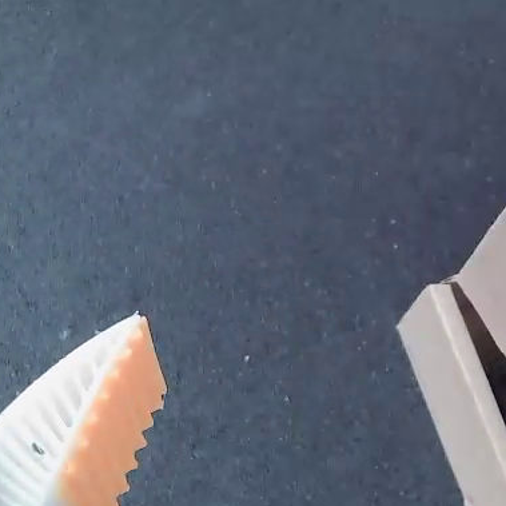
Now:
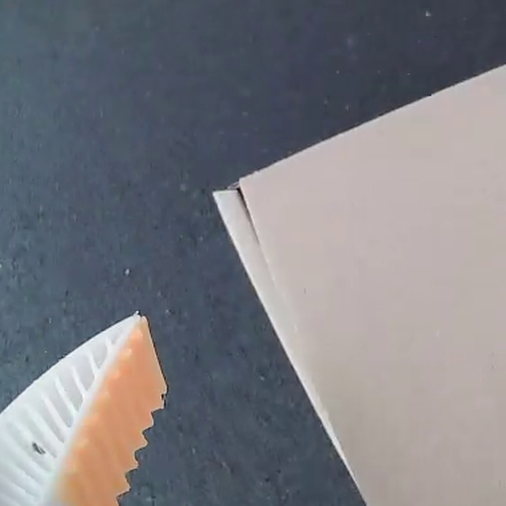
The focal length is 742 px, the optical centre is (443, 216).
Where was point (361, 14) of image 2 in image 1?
[475, 143]
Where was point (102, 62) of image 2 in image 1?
[222, 150]
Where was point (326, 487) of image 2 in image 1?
out of view
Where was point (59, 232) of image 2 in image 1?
[172, 312]
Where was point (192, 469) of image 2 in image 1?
out of view
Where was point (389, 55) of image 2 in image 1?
[499, 185]
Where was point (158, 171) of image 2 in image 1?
[281, 267]
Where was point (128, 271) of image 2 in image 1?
[247, 358]
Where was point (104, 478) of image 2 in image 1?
on the gripper
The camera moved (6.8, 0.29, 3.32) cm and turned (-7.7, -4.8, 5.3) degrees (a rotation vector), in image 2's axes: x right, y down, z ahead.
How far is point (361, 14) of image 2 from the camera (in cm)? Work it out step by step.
Same point in image 1: (475, 143)
Lens distortion: too large to triangulate
Estimated depth: about 28.0 cm
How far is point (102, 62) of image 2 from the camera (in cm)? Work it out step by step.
Same point in image 1: (222, 150)
Lens distortion: too large to triangulate
Estimated depth: about 26.8 cm
